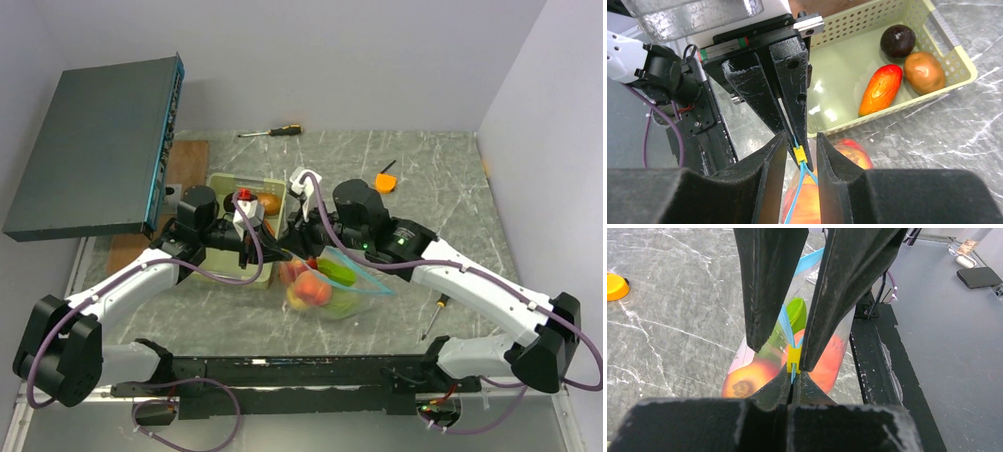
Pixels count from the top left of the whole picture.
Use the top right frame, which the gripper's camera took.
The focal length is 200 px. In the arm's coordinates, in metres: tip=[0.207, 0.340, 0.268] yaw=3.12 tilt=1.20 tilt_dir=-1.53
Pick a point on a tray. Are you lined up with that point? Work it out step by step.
Tray: at (840, 79)
Spot straight below the gripper: (805, 141)
Gap right in the image ≈ 0.032 m
Gap up in the image ≈ 0.172 m
Image right, in the arm's axes = (cos(yaw), sin(yaw)) = (cos(3.12), sin(3.12)) = (-1.000, 0.022)
Image up, in the arm's axes = (-sin(yaw), cos(yaw)) = (-0.022, -1.000)
Move = gap right × image right + gap up × image up = 0.032 × (-1.000, 0.022) + 0.172 × (-0.022, -1.000) = (-0.036, -0.171) m
Goal = tip + move = (0.207, 0.340) + (-0.036, -0.171) = (0.171, 0.169) m
Distance to move = √((-0.036)² + (-0.171)²) = 0.175 m
Lined up (within 0.02 m)? 0.175 ≥ 0.02, so no
